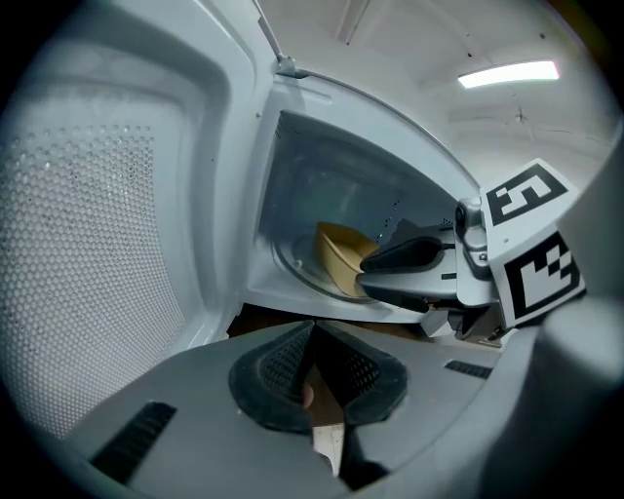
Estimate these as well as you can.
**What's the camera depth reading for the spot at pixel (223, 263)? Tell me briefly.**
Maybe 10.2 cm.

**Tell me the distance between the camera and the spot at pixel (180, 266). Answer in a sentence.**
The spot at pixel (180, 266) sits about 6.6 cm away.

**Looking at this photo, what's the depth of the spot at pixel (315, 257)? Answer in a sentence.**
It's 26.9 cm away.

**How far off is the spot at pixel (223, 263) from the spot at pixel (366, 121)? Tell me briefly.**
~15.1 cm

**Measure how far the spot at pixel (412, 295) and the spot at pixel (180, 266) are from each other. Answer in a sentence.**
It comes to 16.0 cm.

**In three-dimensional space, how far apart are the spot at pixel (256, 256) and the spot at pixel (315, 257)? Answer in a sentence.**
I'd say 10.6 cm.

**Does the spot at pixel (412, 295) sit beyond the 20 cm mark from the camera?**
No

